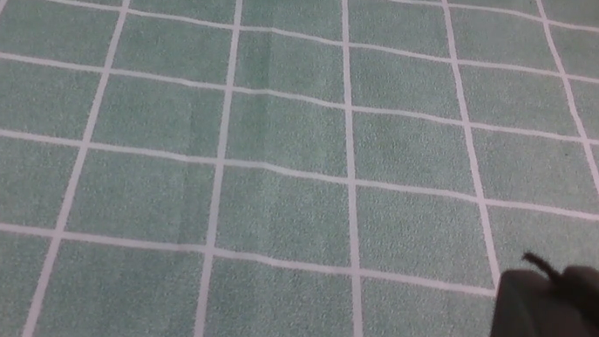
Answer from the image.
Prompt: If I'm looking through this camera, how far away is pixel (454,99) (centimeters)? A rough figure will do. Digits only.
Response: 33

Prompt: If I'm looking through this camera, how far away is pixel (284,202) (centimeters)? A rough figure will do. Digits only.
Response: 28

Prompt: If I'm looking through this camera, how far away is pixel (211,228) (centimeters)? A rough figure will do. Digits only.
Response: 26

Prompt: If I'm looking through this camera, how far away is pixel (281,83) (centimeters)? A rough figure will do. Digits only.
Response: 32

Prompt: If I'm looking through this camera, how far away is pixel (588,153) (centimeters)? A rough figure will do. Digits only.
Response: 32

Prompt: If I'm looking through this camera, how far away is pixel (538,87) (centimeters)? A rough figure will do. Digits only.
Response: 35

